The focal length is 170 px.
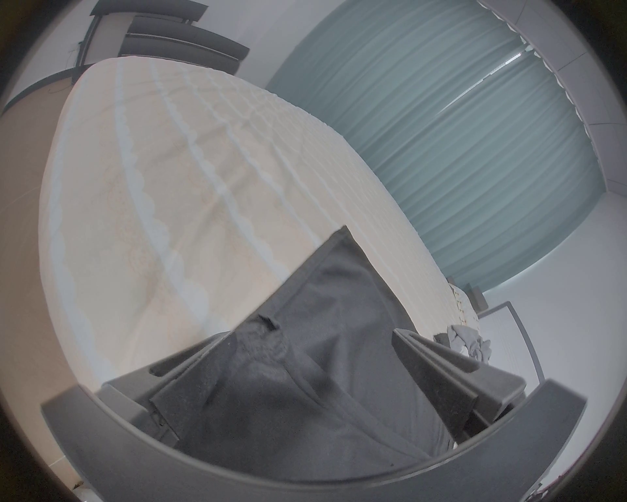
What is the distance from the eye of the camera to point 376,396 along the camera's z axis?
144 millimetres

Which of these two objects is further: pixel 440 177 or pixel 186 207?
pixel 440 177

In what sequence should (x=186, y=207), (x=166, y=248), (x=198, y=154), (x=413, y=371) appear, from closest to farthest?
(x=413, y=371)
(x=166, y=248)
(x=186, y=207)
(x=198, y=154)

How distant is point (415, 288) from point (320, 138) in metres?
0.611

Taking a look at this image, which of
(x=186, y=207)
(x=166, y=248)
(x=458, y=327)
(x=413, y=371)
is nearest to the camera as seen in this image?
(x=413, y=371)

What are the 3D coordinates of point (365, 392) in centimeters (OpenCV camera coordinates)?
(5.5, 14.7, 14.0)

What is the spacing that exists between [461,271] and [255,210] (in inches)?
78.49

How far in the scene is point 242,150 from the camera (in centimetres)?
21.1

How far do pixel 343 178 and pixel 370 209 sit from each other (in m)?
0.124

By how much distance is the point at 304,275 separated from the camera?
0.555 ft

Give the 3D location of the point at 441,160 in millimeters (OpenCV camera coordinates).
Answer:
(1081, -756, 1103)

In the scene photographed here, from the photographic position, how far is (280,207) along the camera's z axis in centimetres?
20.5

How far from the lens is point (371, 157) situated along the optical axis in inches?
52.69

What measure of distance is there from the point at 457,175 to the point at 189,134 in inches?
68.23

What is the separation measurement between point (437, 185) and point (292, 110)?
1.317 metres

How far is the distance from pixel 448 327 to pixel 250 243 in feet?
2.405

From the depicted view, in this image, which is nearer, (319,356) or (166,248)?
(166,248)

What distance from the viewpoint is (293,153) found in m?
0.322

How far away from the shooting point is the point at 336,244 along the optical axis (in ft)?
0.775

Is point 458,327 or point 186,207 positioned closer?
point 186,207

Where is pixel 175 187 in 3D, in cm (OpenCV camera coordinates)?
(-12.2, -5.7, 12.1)

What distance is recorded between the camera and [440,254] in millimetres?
1401

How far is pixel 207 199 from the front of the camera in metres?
0.139
